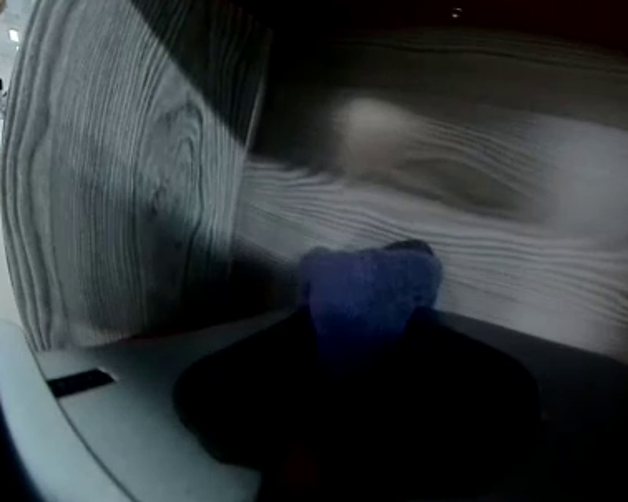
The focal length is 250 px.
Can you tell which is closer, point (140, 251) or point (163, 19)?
point (163, 19)

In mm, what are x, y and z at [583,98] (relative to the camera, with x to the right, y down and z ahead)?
(111, -57, 54)

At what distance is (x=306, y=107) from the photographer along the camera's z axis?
13.8cm

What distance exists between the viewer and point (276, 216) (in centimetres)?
16.7

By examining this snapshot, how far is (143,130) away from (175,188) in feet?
0.122

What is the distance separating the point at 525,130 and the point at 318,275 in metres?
0.105

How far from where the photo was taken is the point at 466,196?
0.318 feet

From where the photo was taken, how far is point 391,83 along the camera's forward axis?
0.104m

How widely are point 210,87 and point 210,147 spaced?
0.036m

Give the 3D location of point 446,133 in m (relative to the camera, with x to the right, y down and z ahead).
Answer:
(0.060, -0.052, 0.095)

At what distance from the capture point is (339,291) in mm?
81

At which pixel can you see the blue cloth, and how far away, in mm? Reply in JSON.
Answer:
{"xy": [372, 275], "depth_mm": 78}

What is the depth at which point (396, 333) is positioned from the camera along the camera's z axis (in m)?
0.082

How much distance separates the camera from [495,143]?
8.3 cm

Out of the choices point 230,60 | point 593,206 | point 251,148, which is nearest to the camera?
point 593,206

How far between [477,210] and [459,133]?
3.7 cm

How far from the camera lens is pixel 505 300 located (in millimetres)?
96

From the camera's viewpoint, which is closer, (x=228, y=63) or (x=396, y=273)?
(x=396, y=273)
